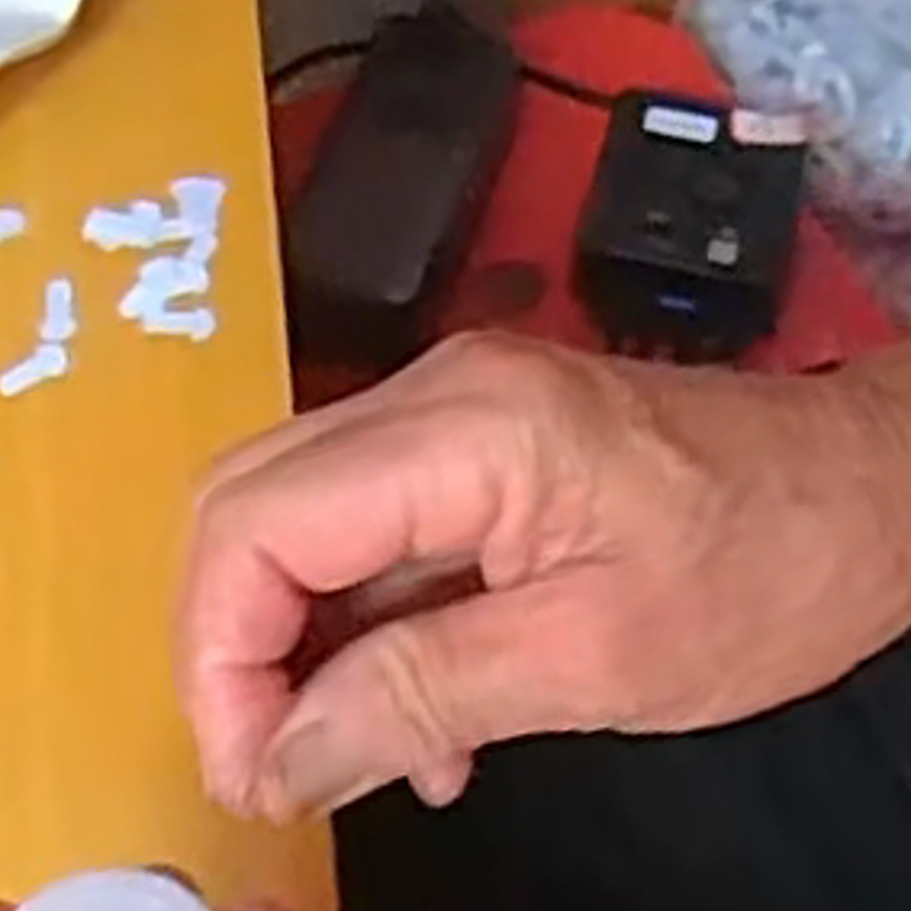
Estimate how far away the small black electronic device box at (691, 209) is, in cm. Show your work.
Edges: (689, 96), (689, 362)
Physical span ≈ 9.8 cm
Apparent span = 362 - 96 = 266 px
Focal length ≈ 1970 px
Distance from the camera = focal length * physical span / apparent span = 1970 * 9.8 / 266 = 72.6 cm
